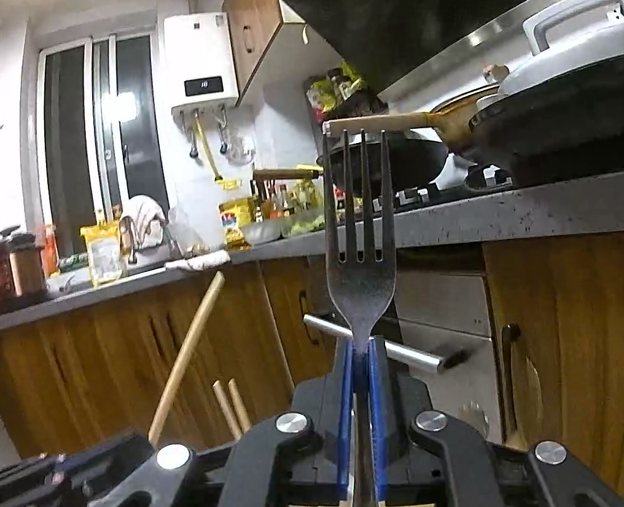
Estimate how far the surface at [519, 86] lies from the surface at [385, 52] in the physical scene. 0.987 metres.
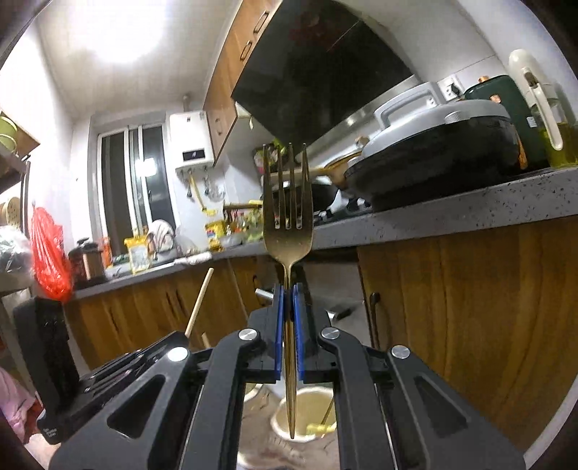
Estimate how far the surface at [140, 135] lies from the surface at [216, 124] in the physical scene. 0.937 metres.
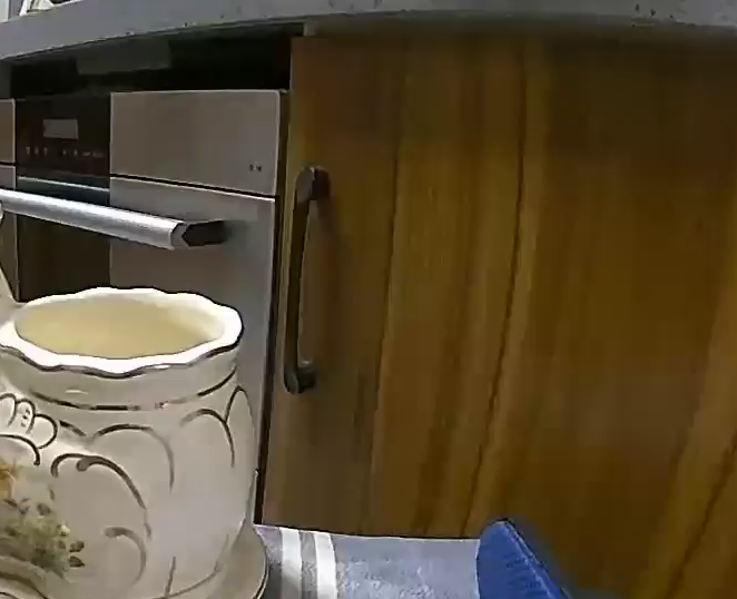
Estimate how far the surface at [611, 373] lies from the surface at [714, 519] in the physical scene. 0.097 metres.
